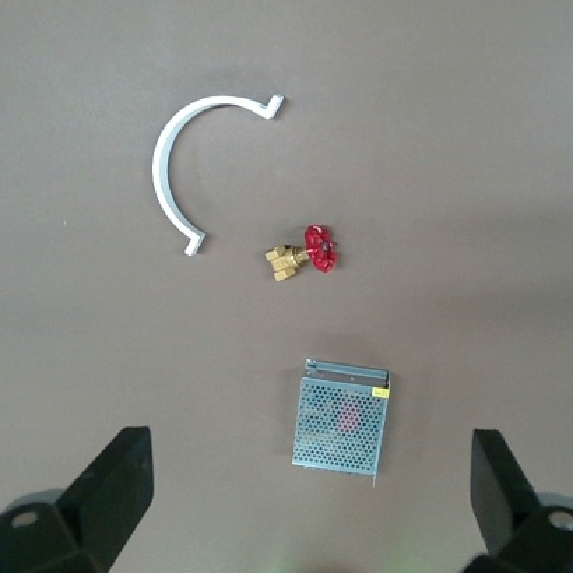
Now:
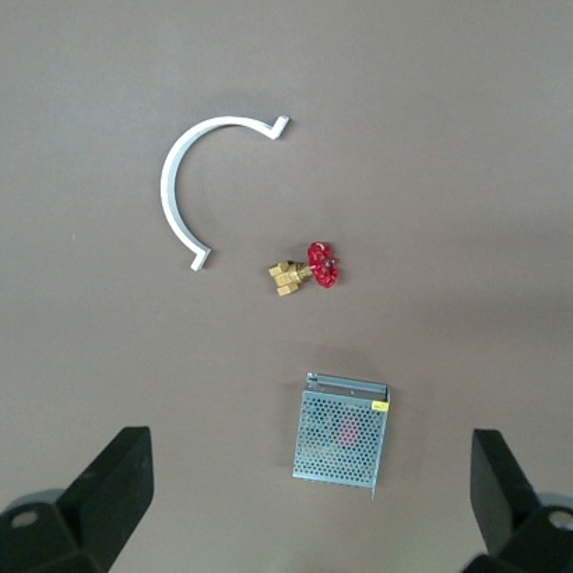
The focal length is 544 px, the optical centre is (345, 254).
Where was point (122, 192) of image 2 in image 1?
[113, 175]
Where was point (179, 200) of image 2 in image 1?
[172, 183]
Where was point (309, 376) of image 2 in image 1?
[308, 363]
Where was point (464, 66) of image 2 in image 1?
[465, 41]
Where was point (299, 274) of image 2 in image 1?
[296, 258]
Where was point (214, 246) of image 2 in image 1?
[209, 230]
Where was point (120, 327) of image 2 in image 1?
[115, 315]
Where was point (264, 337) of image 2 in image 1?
[262, 323]
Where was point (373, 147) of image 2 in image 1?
[371, 126]
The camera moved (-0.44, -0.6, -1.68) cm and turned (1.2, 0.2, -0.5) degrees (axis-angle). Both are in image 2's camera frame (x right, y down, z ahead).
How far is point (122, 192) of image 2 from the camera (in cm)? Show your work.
Same point in image 1: (113, 175)
Lens distortion: small
Corrected for the turn = (113, 175) rotated by (-1.2, -0.2, 0.5) degrees = (112, 184)
Disparity in x = 112 − 122 = -10 px
Pixels from centre = 112 − 345 = -233 px
Depth = (focal length × move right − pixels from centre × move ahead) ÷ disparity = (544 × (-0.44) − (-233) × (-1.68)) ÷ (-10) = (-239.36 − 391.44) ÷ (-10) = -630.8 ÷ (-10) = 63.1 cm
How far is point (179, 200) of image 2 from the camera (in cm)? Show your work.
Same point in image 1: (172, 183)
Lens distortion: small
Corrected for the turn = (172, 183) rotated by (-1.2, -0.2, 0.5) degrees = (171, 193)
Disparity in x = 171 − 179 = -8 px, too small to triangulate
Depth by eye ≈ 62.4 cm
